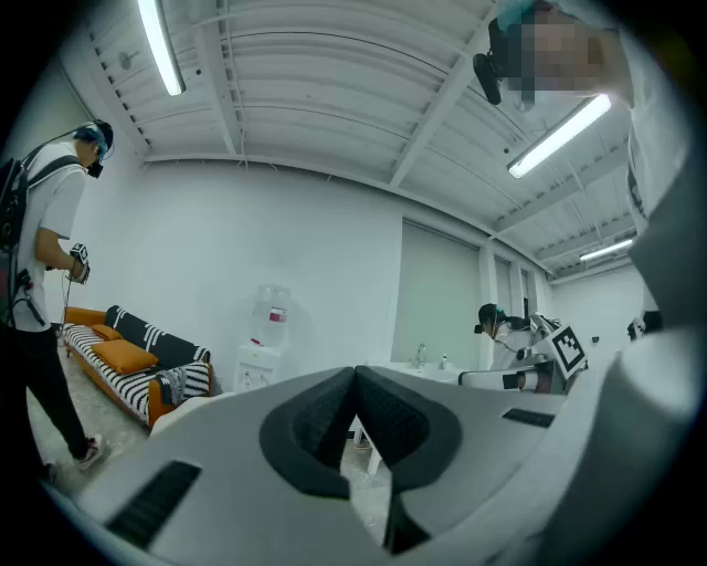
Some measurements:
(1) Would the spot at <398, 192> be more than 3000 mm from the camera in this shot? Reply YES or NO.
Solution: NO
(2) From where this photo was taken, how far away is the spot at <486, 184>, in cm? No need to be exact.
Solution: 158 cm
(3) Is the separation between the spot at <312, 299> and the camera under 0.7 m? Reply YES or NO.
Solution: NO
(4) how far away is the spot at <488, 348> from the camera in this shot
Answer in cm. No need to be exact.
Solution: 190 cm
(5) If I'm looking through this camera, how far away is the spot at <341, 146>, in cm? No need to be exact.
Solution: 155 cm
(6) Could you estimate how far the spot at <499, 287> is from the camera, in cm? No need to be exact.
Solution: 241 cm
